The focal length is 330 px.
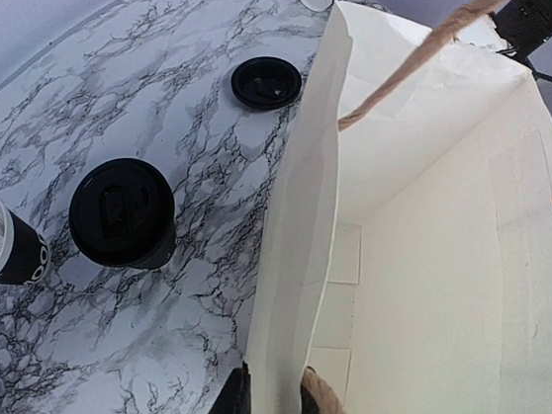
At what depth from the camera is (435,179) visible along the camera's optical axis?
23.0cm

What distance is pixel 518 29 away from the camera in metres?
0.242

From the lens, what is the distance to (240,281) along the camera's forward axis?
0.341 meters

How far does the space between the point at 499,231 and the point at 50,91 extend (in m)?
0.542

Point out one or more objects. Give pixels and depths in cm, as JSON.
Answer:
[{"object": "paper bag", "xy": [442, 261], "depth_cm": 20.6}, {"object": "takeout coffee", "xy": [121, 211], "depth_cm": 22.9}]

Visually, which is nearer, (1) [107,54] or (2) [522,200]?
(2) [522,200]

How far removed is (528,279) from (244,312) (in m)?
0.265

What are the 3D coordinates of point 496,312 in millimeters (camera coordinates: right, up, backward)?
(119, -57, -147)

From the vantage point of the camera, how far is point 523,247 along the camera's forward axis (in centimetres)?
13.8

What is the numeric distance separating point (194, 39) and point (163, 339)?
412 mm

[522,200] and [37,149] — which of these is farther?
[37,149]

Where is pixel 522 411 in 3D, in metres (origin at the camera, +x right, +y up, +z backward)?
(0.115, -0.095, -0.105)

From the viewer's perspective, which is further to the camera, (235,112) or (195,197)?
(235,112)

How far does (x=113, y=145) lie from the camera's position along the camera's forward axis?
1.231 feet

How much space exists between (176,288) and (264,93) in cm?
26.3

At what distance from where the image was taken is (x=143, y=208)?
0.232 m

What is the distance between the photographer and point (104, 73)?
1.348 feet

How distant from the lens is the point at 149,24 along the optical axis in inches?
17.83
